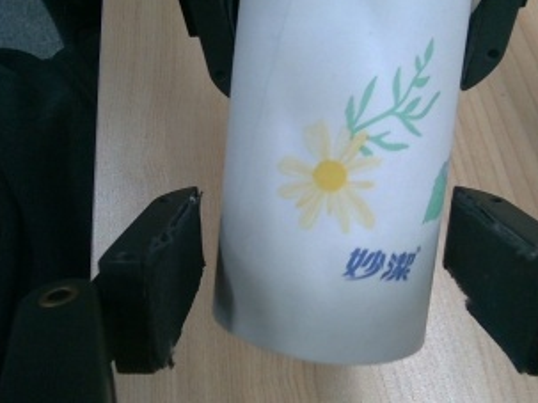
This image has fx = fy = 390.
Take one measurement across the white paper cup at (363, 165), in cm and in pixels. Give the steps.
True size ≈ 4.7 cm
Endpoints: (227, 151), (446, 175)
Size in pixels = √((446 − 227)² + (175 − 151)²) = 220 px
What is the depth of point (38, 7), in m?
0.928
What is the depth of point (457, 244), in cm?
8.8
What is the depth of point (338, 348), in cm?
7.9
